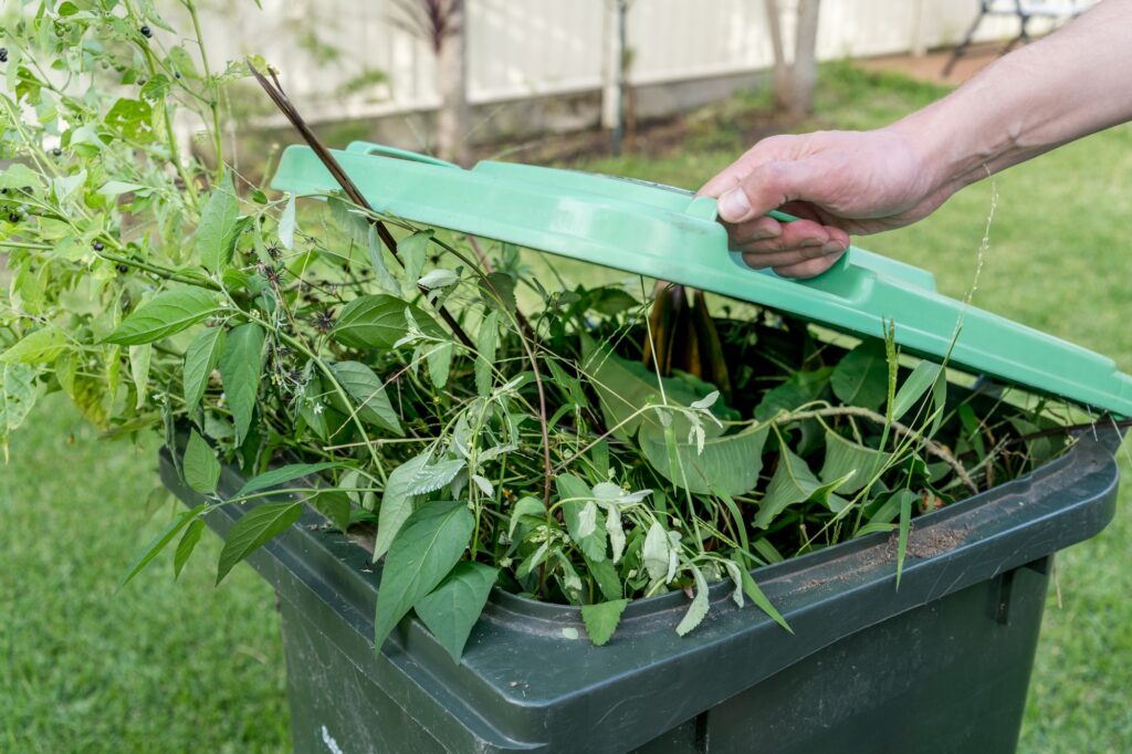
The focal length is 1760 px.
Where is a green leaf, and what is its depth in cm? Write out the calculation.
Pixel: (420, 561)
Opposite edges: (374, 645), (459, 502)
Size in pixels = √((459 − 374)² + (645 − 502)²) = 166 px
Actual size ≈ 10.8 cm
Depth = focal length × actual size / size in pixels = 1760 × 10.8 / 166 = 114.5 cm
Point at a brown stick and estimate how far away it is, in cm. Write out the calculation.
Pixel: (344, 184)
Opposite edges: (244, 59), (473, 348)
Size in pixels = √((473 − 244)² + (348 − 59)²) = 369 px
Actual size ≈ 25.5 cm
Depth = focal length × actual size / size in pixels = 1760 × 25.5 / 369 = 121.6 cm
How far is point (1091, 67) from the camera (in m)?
1.391
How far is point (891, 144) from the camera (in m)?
1.338
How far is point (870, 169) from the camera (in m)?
1.316
